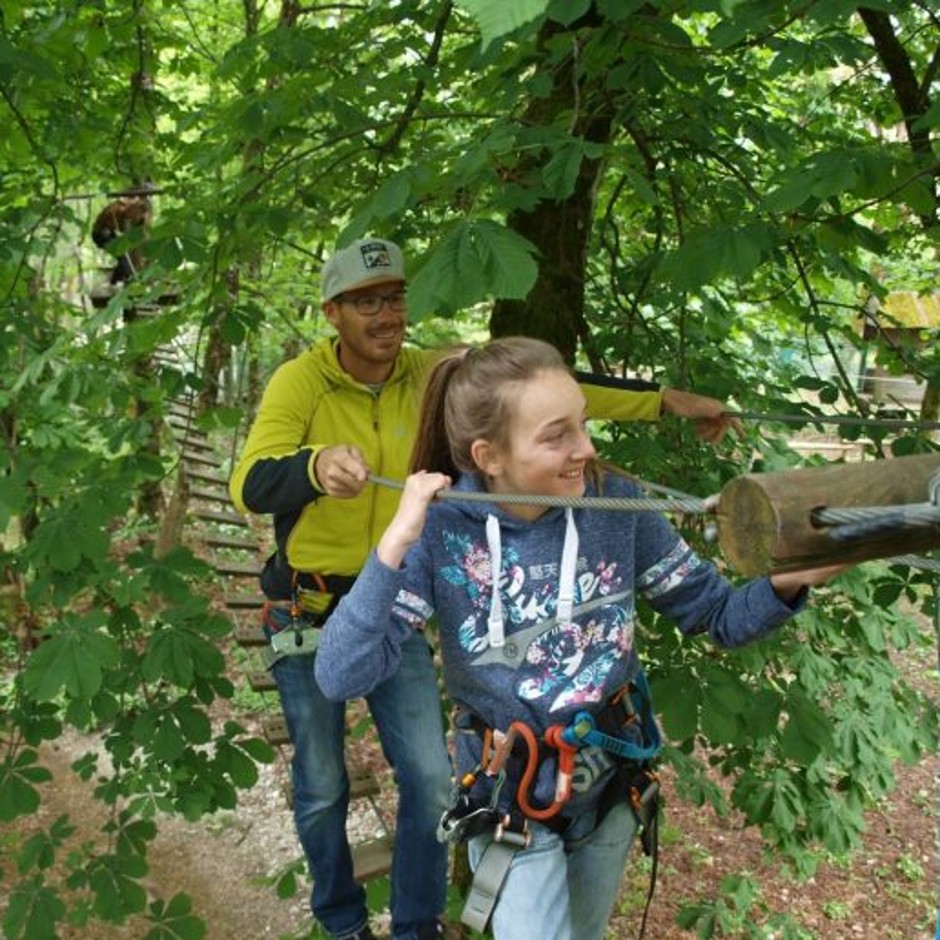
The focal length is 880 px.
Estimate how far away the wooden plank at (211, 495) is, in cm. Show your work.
Opposite edges: (190, 488), (231, 499)
Real span ~ 38.8 cm
Apparent span = sqrt((231 - 190)**2 + (499 - 488)**2) = 42 px
Depth = focal length * real span / apparent span = 880 * 38.8 / 42 = 813.0 cm
